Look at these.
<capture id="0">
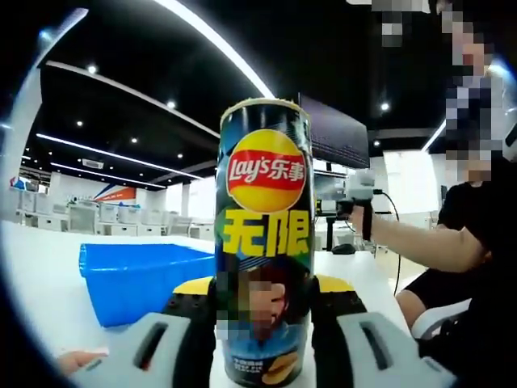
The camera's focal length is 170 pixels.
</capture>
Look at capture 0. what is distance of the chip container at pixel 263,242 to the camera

7 cm

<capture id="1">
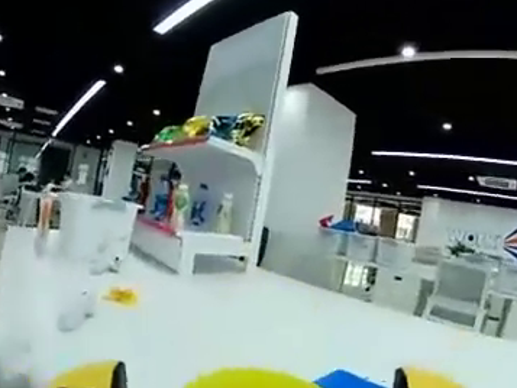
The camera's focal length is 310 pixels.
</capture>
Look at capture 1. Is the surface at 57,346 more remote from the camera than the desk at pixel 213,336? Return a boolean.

false

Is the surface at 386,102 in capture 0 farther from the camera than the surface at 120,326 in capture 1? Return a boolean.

true

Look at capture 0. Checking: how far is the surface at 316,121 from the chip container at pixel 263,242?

92 cm

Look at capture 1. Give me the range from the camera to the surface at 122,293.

70 cm

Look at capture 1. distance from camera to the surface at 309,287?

124 cm

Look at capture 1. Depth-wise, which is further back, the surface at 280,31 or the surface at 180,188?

the surface at 280,31

